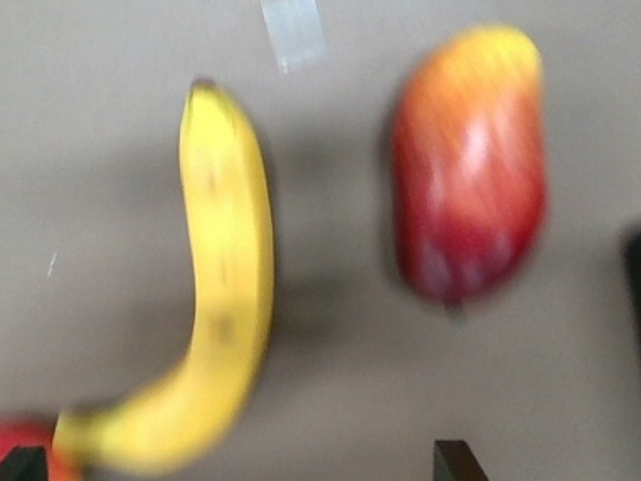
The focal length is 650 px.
direct distance the banana seen at (226, 306)–the mango seen at (466, 163)	11.7cm
the banana seen at (226, 306) distance from lens	28.1cm
distance from camera to the surface at (71, 37)	28.6cm
